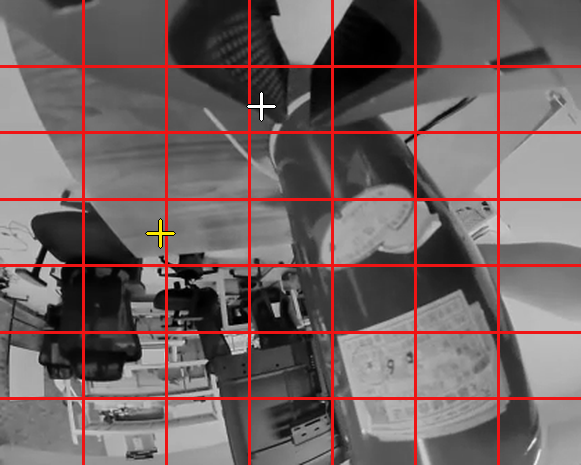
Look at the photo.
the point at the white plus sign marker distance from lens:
87 mm
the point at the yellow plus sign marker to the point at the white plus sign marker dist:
425 mm
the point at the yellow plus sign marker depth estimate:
413 mm
